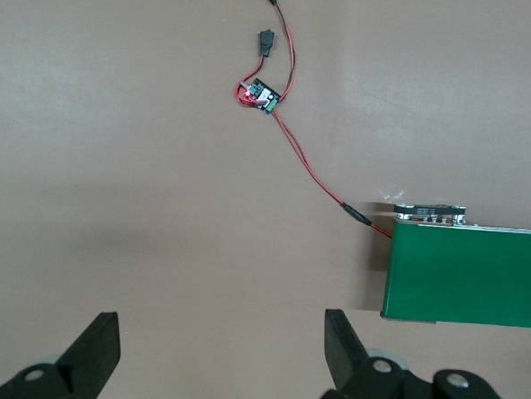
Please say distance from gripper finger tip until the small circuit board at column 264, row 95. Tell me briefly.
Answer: 432 mm in a straight line.
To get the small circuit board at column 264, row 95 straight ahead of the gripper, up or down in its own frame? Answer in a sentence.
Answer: It's up in the gripper's frame.
